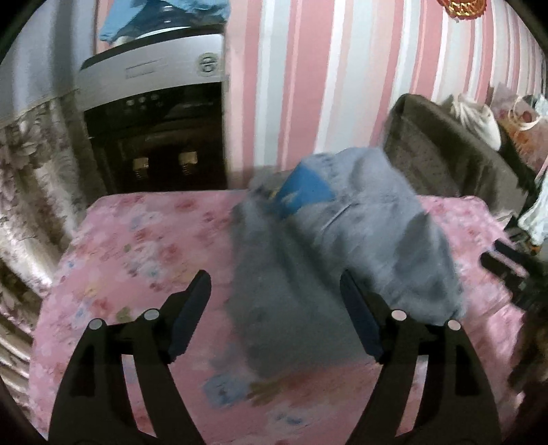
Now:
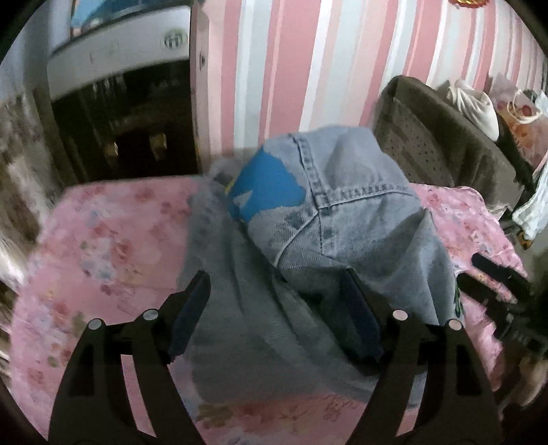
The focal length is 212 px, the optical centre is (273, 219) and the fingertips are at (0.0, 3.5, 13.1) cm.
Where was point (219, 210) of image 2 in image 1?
[263, 216]
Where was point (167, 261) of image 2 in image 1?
[215, 261]
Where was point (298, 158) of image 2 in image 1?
[330, 172]
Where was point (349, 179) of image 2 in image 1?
[366, 189]
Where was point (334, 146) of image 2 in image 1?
[354, 164]
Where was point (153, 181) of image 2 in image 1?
[192, 193]
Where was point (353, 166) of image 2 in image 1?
[368, 179]
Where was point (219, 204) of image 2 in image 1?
[262, 211]
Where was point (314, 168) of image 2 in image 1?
[342, 179]
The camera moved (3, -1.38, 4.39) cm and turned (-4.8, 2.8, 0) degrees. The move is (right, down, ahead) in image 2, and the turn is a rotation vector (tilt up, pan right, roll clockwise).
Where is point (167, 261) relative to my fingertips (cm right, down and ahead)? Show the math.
Same point in image 1: (215, 261)
Lens distortion: too large to triangulate
Depth ≈ 20.0 cm
Right of the camera ≈ -11.1 cm
Down from the camera ≈ 4.4 cm
From the fingertips = (right, down, depth) − fingertips = (-11.1, 4.4, 20.0) − (0.0, 3.5, 13.1) = (-11.1, 0.9, 6.9) cm
Is that point where the fingertips would close? no
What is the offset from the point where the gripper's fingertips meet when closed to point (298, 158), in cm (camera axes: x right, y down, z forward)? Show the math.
Same point in image 1: (330, 172)
Lens distortion: too large to triangulate
Depth ≈ 14.2 cm
Right of the camera = (x − centre x) × depth ÷ focal length = (298 − 273) × 14.2 ÷ 212 = 1.7 cm
Down from the camera = (y − centre y) × depth ÷ focal length = (158 − 219) × 14.2 ÷ 212 = -4.1 cm
From the fingertips = (right, down, depth) − fingertips = (1.7, -4.1, 14.2) − (0.0, 3.5, 13.1) = (1.7, -7.6, 1.1) cm
Is that point where the fingertips would close? no
